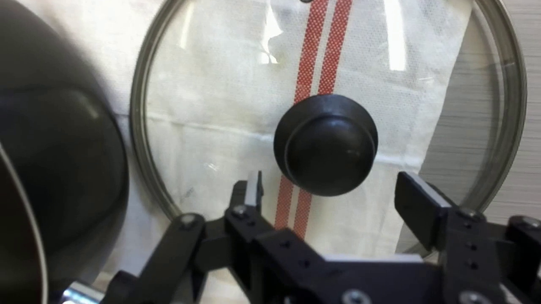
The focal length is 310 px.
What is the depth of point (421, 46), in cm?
19.4
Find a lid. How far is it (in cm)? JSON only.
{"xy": [331, 147], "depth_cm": 15.7}
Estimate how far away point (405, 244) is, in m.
0.237
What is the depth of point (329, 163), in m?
0.159
